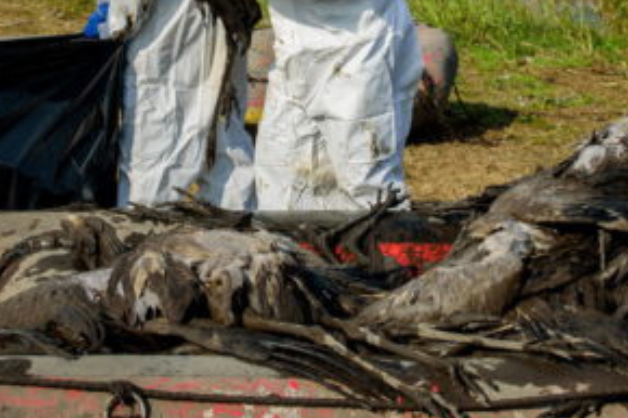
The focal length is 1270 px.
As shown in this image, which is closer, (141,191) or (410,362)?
(410,362)

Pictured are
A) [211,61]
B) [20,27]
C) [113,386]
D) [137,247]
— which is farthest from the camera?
[20,27]

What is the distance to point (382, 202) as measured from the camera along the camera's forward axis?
4320 mm

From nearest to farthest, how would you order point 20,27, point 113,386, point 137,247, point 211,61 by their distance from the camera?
point 113,386 → point 137,247 → point 211,61 → point 20,27

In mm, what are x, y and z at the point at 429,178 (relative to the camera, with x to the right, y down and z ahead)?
(654, -170, 7194)

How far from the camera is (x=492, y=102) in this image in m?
8.82

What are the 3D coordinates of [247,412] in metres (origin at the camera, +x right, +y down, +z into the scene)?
(-0.15, 0.47, 3.05)

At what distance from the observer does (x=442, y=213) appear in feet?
14.0

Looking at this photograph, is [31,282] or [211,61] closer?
[31,282]

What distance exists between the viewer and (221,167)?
5.94 m

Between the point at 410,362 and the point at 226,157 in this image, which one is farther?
the point at 226,157

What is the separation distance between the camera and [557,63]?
9.89m

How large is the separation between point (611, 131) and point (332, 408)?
128cm

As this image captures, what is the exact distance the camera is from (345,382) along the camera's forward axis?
3.12 m

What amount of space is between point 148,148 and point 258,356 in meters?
2.68

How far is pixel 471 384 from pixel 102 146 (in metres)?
2.98

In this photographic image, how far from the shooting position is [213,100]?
578 cm

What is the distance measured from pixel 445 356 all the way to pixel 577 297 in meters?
0.50

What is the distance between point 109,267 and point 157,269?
0.25 meters

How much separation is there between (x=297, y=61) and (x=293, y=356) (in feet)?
7.32

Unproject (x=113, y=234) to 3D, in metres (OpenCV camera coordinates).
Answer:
(-0.62, 0.08, 4.06)

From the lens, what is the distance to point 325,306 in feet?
11.7

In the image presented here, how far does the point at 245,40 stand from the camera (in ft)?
18.8
